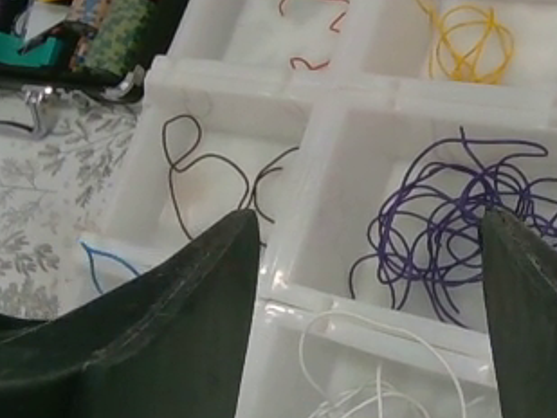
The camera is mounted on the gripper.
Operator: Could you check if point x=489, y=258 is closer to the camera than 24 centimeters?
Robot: yes
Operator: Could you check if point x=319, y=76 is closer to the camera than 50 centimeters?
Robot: yes
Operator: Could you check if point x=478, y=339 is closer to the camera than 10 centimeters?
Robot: no
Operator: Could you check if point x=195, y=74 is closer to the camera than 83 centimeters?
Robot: yes
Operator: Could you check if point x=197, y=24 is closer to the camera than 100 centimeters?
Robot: yes
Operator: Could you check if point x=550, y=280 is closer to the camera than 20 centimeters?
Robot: yes
